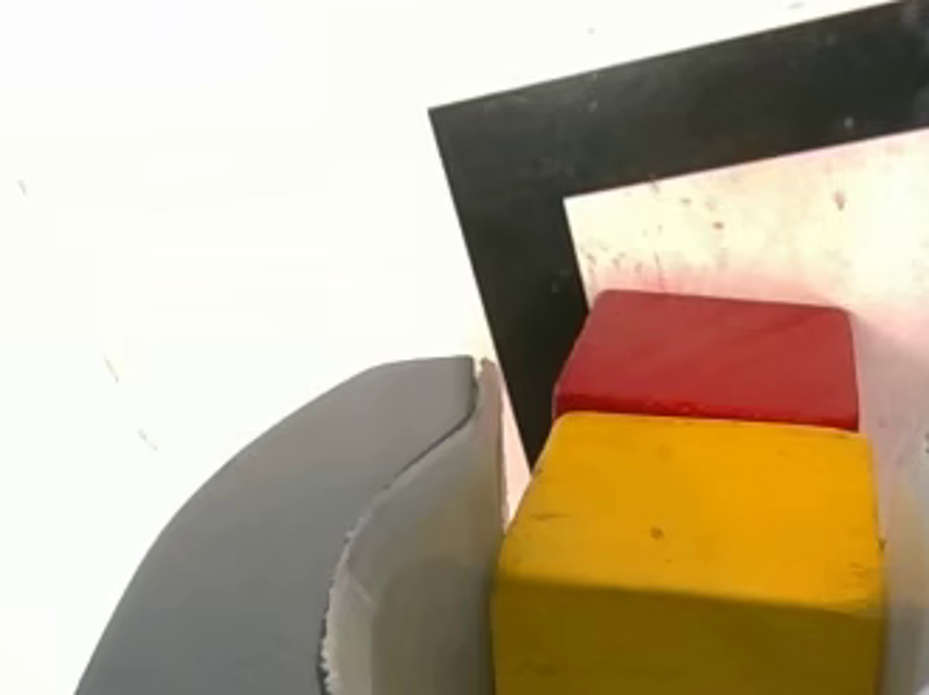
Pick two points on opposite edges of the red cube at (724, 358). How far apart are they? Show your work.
True size ≈ 3.9 cm
Opposite edges: (571, 351), (853, 365)
Apparent size = √((853 − 571)² + (365 − 351)²) = 282 px
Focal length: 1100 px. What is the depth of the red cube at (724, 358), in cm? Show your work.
Distance from the camera = focal length × true size ÷ apparent size = 1100 × 3.9 ÷ 282 = 15.2 cm
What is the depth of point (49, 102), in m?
0.188
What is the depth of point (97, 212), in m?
0.197
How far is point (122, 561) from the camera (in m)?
0.241
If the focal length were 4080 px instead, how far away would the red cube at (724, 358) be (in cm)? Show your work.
Distance from the camera = focal length × true size ÷ apparent size = 4080 × 3.9 ÷ 282 = 56.4 cm
